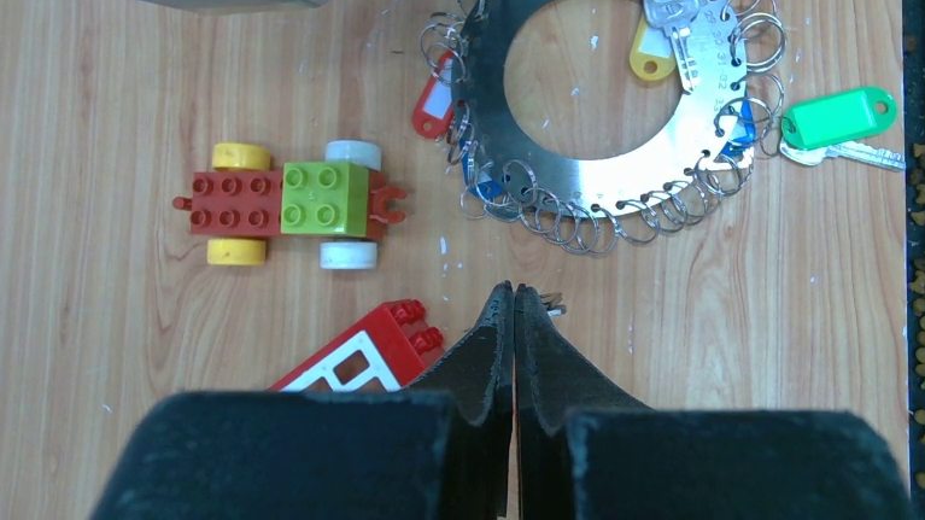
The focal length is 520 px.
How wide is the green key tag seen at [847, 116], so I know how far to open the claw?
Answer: It's about 2.1 cm across.
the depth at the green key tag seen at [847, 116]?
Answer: Somewhere near 22.8 cm.
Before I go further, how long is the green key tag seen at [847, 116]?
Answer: Roughly 4.9 cm at its longest.
